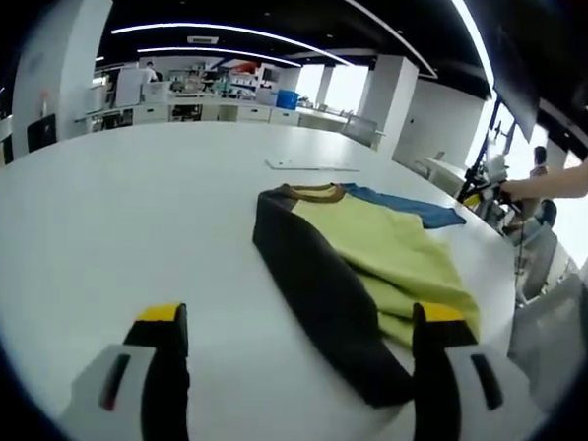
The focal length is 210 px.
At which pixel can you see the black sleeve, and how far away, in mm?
(319, 288), 186 mm

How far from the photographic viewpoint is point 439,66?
270.0 cm

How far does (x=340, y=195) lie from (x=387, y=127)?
14.485 ft

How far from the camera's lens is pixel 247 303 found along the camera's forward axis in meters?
0.175

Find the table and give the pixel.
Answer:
[122, 205]

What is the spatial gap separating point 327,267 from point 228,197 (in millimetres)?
198

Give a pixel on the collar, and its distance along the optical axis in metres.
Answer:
(314,191), 0.390 metres

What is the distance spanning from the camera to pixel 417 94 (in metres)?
3.903

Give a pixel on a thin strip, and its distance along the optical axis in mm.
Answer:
[309,164], 534 mm

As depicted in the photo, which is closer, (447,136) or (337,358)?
(337,358)

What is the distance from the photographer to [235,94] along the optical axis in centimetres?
496.3

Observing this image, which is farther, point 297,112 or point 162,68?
point 162,68

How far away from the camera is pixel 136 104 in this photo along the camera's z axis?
4.620 feet

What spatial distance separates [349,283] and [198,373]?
0.506 feet

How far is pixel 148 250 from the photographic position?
0.627 ft

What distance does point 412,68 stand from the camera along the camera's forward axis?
3132mm

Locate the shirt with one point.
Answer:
(363, 259)

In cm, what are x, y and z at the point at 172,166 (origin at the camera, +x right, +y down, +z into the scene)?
(-25.5, -11.2, 37.4)

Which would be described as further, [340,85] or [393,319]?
[340,85]

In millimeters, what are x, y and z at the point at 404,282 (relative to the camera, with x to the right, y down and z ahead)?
(120, 68, 197)

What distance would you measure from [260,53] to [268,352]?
25.365ft

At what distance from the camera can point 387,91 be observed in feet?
11.457
